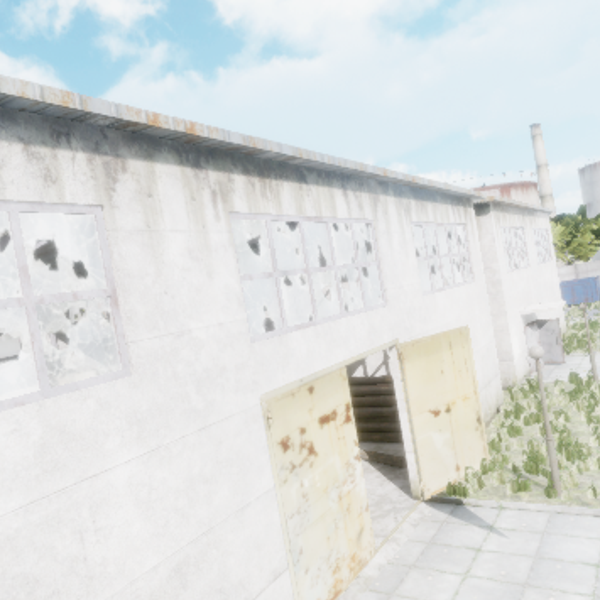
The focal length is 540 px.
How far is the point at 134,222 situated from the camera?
267 inches

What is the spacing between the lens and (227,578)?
23.9ft

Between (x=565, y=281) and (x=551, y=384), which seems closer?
(x=551, y=384)

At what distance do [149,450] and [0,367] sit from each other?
17.6 metres

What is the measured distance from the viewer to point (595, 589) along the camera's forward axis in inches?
359

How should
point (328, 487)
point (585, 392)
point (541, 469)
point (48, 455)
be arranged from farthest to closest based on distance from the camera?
point (585, 392) → point (541, 469) → point (328, 487) → point (48, 455)

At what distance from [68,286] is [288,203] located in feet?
49.7

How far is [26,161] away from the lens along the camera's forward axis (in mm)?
5599

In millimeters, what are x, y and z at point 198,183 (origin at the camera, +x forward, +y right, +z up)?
(7934, -1527, 1712)

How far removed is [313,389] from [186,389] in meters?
3.19

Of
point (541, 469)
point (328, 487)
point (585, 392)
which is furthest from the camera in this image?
point (585, 392)

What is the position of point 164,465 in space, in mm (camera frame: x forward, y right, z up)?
(6631, -1724, -2093)

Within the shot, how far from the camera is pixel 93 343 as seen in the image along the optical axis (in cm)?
2466

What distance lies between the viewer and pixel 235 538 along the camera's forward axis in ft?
24.8

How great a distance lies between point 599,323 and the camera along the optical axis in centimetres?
3667

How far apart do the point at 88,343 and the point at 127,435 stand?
19.8m

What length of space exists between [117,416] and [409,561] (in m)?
7.30

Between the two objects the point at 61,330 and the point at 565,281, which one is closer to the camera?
the point at 61,330

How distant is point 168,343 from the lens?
6.97 m

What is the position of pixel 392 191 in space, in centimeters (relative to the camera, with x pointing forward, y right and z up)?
(1444, 235, 280)

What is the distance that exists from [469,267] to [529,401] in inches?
210

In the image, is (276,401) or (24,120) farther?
(276,401)

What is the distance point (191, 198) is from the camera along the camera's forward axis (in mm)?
7764
